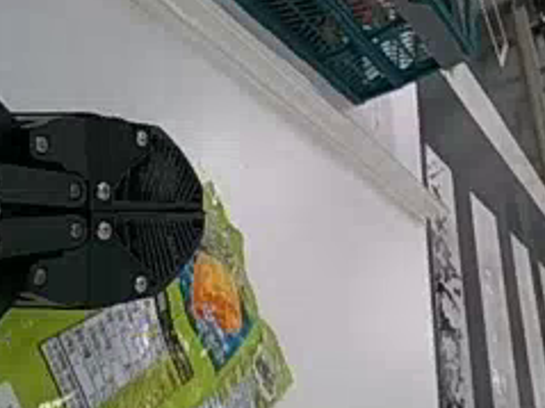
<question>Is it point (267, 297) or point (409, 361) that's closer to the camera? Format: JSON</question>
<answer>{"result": "point (267, 297)"}</answer>
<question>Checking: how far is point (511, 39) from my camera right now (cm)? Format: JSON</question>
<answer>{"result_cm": 673.1}</answer>
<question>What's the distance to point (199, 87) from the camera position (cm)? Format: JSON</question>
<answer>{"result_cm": 42.3}</answer>
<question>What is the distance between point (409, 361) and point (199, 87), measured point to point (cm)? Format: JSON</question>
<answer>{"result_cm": 38.3}</answer>
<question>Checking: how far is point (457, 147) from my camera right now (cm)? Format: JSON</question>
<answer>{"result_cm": 340.0}</answer>
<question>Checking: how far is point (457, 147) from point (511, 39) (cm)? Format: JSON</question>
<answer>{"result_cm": 443.2}</answer>
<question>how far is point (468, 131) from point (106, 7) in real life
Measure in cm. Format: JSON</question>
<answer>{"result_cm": 380.6}</answer>
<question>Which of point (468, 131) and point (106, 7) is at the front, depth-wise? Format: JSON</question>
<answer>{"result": "point (106, 7)"}</answer>
